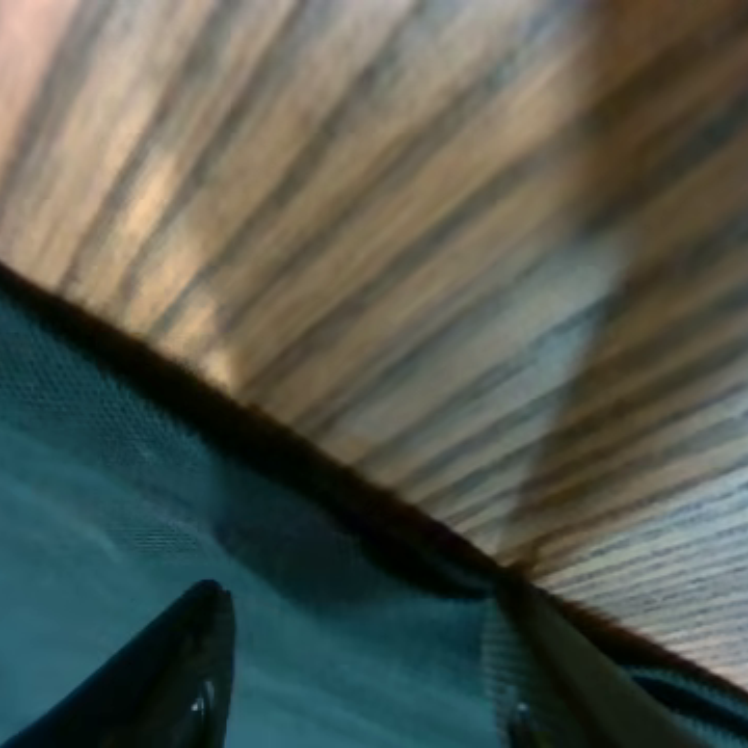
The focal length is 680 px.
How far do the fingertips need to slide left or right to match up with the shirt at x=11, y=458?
Left by 5.2 centimetres.
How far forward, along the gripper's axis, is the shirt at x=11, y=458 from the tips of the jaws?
About 1.5 centimetres.
